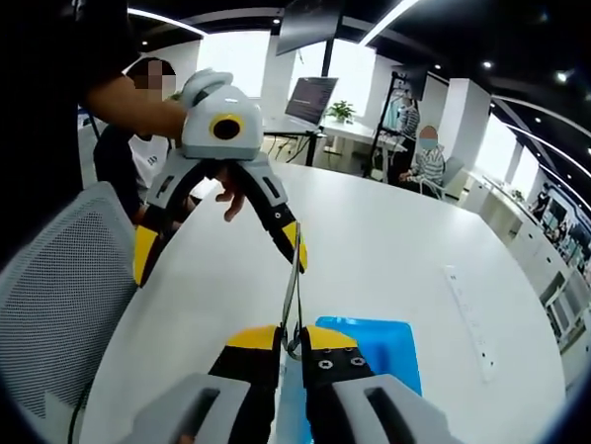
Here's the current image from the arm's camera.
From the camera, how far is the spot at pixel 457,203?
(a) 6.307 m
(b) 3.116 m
b
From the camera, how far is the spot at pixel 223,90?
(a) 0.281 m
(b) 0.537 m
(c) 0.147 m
c
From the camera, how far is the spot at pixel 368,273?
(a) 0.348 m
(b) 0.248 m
a
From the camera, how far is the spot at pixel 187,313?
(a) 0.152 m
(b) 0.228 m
b
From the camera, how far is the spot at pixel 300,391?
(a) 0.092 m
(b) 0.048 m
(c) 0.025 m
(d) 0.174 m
d
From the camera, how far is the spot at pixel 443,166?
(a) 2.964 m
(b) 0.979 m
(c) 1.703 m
c
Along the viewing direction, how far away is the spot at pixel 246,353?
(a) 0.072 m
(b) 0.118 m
a
